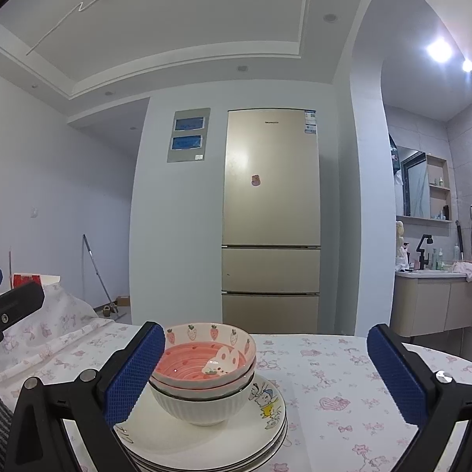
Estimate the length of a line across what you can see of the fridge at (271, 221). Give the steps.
Actual span ≈ 51.0 cm
Edge pixels: (223, 221), (319, 221)
Span in the image = 319 - 223 = 96 px
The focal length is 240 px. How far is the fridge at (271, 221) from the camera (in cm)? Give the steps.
Depth = focal length · actual span / span in the image = 240 · 51.0 / 96 = 127.5 cm
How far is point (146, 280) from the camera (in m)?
1.79
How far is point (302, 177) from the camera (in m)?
1.23
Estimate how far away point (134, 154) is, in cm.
316.4
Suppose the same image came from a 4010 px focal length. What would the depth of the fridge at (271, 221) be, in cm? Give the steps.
Depth = focal length · actual span / span in the image = 4010 · 51.0 / 96 = 2130.3 cm
